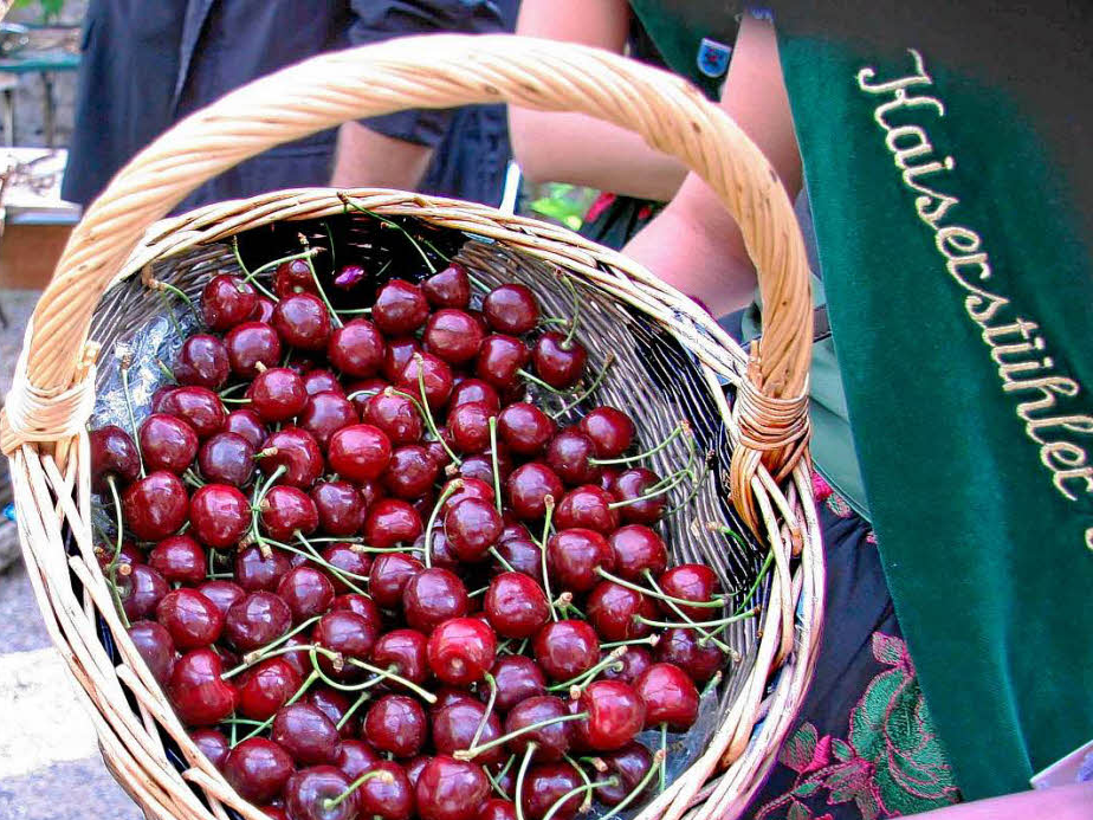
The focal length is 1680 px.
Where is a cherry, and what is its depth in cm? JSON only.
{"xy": [200, 689], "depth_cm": 61.5}
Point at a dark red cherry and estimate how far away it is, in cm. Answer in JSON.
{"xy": [257, 769], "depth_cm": 59.8}
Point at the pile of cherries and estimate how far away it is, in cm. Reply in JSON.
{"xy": [406, 568], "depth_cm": 68.0}
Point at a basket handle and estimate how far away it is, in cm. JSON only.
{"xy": [405, 89], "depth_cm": 53.9}
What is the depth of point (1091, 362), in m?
0.574
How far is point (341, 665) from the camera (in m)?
0.641
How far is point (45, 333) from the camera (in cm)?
56.5
